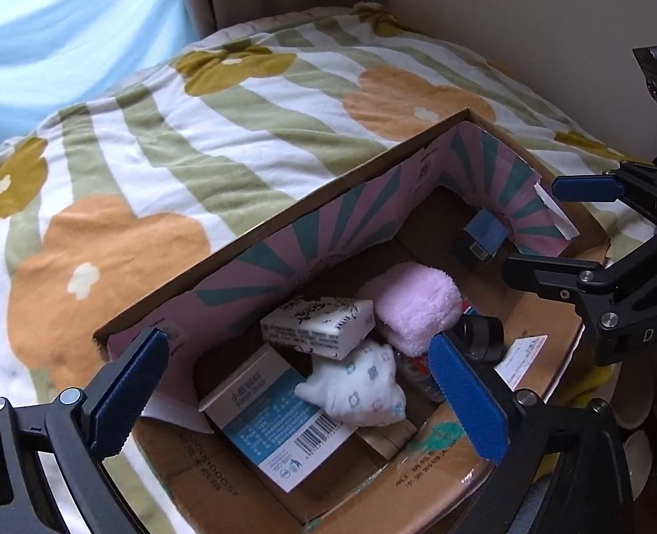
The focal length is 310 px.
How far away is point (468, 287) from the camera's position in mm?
251

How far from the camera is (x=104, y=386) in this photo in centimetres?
6.7

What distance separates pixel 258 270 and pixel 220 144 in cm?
28.8

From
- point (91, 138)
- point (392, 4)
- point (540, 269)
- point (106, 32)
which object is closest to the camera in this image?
point (540, 269)

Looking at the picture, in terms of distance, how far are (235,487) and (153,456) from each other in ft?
0.208

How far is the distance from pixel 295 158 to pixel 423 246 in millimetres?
182

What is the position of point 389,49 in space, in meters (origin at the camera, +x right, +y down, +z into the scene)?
(0.145, -0.469, 0.547)

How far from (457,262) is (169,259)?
0.268m

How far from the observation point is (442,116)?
45.3cm

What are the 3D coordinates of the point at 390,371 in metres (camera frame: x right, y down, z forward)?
(0.037, 0.062, 0.174)

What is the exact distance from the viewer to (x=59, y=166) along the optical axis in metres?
0.366

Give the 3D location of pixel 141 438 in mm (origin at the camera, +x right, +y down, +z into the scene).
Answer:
(-85, 84, 110)

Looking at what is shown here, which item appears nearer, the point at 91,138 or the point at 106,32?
the point at 91,138

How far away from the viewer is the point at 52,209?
0.301 m

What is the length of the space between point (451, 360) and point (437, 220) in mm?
205

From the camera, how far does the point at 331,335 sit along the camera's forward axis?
0.568 ft

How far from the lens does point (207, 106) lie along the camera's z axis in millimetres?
444

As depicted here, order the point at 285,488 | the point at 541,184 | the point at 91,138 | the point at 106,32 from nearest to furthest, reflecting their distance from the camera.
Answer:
the point at 285,488 < the point at 541,184 < the point at 91,138 < the point at 106,32

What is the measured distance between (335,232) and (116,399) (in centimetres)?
16.7

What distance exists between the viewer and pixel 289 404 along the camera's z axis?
186mm

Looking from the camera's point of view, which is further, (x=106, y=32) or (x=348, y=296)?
(x=106, y=32)

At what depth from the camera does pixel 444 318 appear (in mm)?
181

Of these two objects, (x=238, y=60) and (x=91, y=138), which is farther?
(x=238, y=60)
